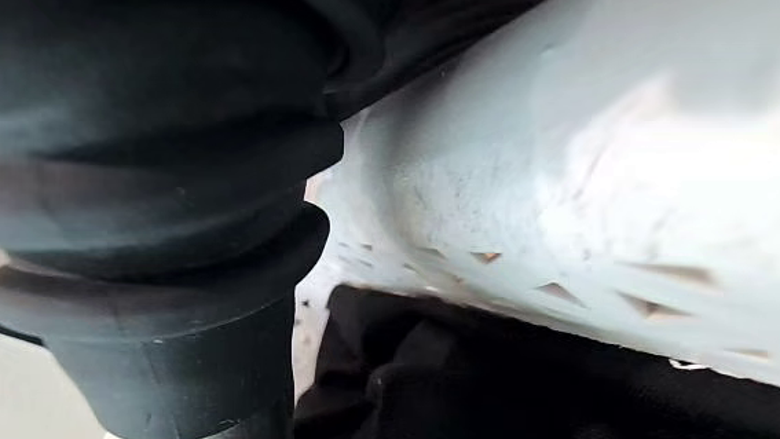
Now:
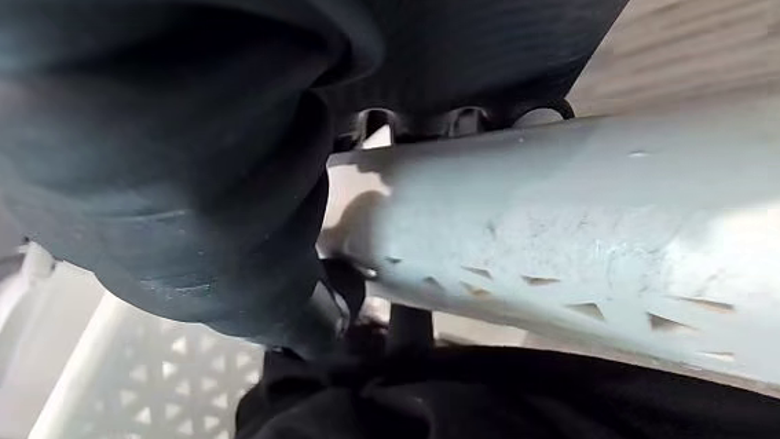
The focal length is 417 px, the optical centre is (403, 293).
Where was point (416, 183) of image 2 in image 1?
moved
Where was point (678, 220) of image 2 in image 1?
moved
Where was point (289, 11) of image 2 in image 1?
on the gripper
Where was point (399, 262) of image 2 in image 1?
moved
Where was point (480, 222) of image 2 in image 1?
moved
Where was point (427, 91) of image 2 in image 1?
moved
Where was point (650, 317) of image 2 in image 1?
on the gripper
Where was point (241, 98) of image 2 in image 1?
on the gripper
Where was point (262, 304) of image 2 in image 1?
on the gripper
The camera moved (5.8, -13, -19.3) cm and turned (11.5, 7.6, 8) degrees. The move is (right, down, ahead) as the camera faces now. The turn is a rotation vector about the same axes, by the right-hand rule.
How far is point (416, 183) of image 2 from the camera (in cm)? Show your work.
In image 1: it moved, so can't triangulate
Depth ~ 8.8 cm
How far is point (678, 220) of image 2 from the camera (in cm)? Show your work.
In image 1: it moved, so can't triangulate
Depth ~ 5.5 cm
